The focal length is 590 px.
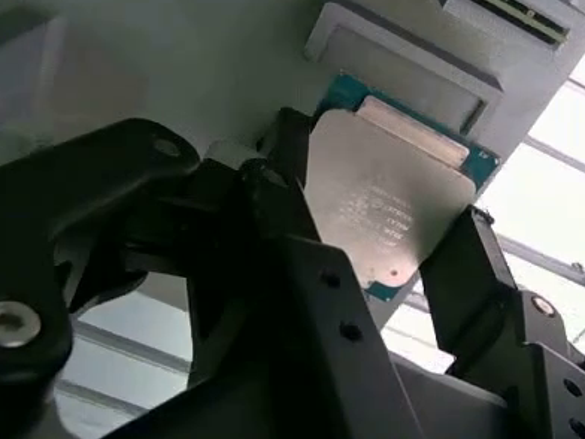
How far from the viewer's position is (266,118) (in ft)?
0.622

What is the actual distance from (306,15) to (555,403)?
0.417ft

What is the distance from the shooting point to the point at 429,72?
16.4cm

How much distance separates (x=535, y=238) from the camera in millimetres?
209

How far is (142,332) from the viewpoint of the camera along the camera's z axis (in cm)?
25.4

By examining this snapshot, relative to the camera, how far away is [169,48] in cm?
18.1

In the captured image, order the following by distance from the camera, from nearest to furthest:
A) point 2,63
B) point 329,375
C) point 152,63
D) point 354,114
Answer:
point 329,375 → point 354,114 → point 2,63 → point 152,63

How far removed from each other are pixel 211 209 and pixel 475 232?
0.216ft

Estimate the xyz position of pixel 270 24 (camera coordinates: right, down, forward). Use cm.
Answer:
(-0.6, -5.7, 17.3)

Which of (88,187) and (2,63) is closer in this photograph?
(88,187)

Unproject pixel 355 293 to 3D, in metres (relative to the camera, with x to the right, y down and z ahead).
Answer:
(0.009, 0.011, 0.085)

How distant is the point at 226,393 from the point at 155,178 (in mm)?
40

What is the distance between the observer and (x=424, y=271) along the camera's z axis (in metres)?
0.152

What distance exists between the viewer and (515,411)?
0.290ft

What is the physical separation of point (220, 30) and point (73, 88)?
5.2 cm

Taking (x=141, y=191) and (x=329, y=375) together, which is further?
(x=141, y=191)

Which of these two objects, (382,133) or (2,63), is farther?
(2,63)

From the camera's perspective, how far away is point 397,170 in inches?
5.45

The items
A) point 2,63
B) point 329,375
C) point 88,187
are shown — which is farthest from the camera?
point 2,63

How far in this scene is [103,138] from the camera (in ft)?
0.329

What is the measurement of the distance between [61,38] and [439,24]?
0.372 ft

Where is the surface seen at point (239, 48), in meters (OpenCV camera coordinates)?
(-0.016, -0.051, 0.178)

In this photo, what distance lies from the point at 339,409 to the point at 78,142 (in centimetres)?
6.0
